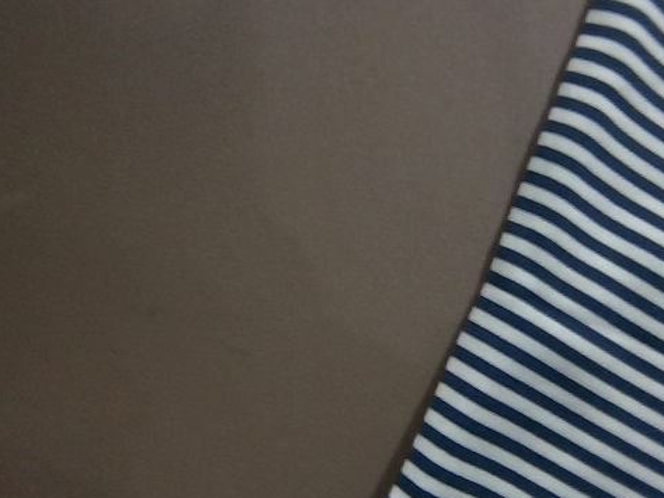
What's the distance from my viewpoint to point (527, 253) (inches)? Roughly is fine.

around 6 in

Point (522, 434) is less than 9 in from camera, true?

yes

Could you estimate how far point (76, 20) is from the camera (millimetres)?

around 158 mm

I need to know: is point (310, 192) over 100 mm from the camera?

yes

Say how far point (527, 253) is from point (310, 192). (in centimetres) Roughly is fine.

around 5 cm

